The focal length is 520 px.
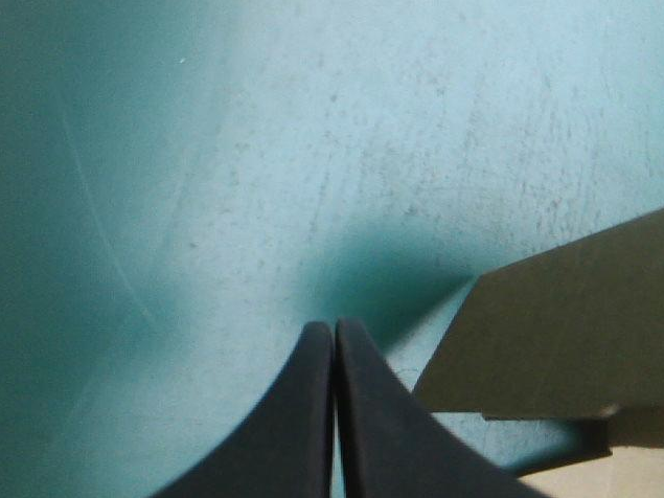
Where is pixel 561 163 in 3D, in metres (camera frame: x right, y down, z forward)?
(0.153, -0.057, 0.348)

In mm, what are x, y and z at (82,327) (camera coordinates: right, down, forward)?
(-108, 34, 227)

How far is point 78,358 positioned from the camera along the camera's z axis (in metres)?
0.226

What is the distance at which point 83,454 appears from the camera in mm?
225

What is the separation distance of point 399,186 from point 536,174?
10.5cm

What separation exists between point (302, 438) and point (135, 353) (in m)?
0.183

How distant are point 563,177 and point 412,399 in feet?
1.014

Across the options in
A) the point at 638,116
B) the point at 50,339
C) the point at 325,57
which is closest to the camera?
the point at 50,339

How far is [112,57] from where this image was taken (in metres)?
0.239

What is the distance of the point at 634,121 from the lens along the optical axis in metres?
0.378

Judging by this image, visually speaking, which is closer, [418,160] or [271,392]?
[271,392]

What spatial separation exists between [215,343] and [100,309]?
0.176ft

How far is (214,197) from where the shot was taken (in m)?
0.253

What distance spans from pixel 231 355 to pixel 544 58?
0.915 feet

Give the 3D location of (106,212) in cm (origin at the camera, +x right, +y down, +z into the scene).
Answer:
(-10.2, -1.6, 23.4)

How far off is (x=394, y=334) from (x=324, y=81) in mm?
146

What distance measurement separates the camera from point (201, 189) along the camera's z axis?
251 millimetres

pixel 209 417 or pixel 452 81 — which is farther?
pixel 452 81

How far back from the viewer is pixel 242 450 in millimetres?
71

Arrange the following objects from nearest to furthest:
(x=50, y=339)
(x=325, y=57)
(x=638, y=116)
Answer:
(x=50, y=339) → (x=325, y=57) → (x=638, y=116)

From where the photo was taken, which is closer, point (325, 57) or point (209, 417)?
point (209, 417)

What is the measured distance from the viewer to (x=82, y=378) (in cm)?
22.6

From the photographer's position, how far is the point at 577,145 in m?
0.355
